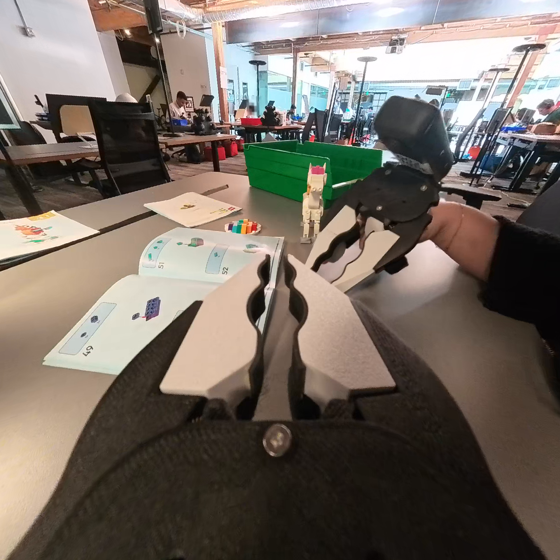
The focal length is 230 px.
[INFO] point <177, 135>/point <15, 151> closer to camera: Point <15, 151>
[INFO] range to point <559, 335>: 0.23 m
[INFO] estimated depth of point <412, 158>: 0.20 m
[INFO] far object point <54, 149> vs point <448, 7>: Point <448, 7>
[INFO] depth to point <24, 216>: 2.42 m
[INFO] distance point <15, 151> to point <448, 7>: 6.48 m
